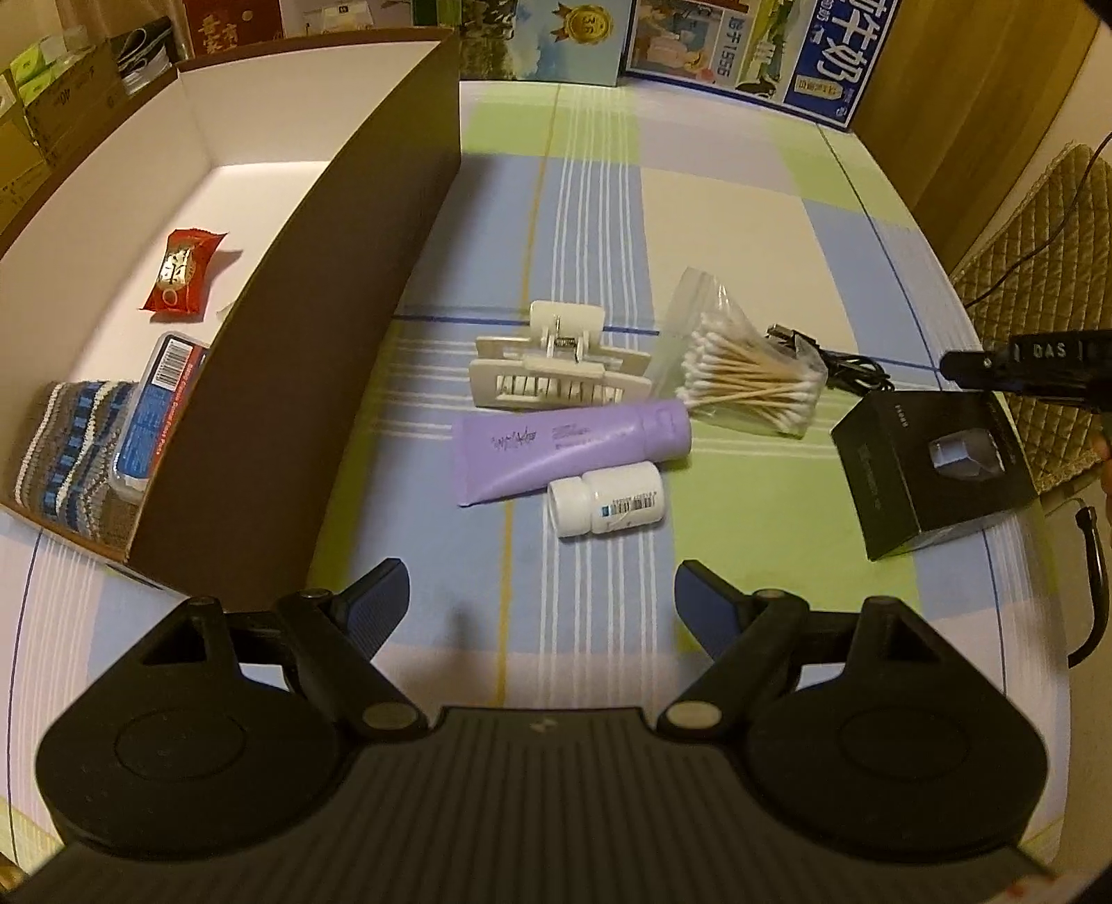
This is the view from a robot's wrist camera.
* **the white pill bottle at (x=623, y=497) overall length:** 1.9 inches
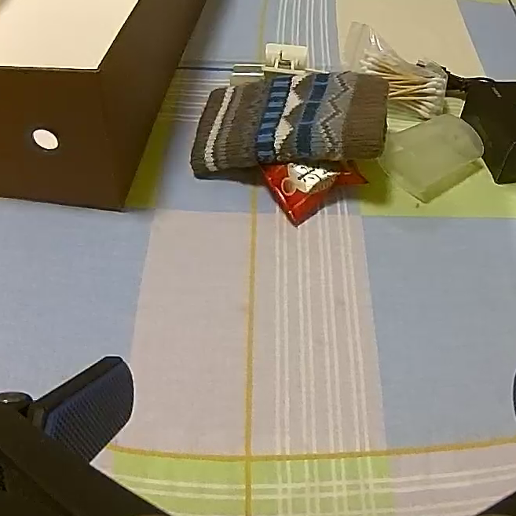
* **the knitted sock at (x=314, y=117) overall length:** 5.4 inches
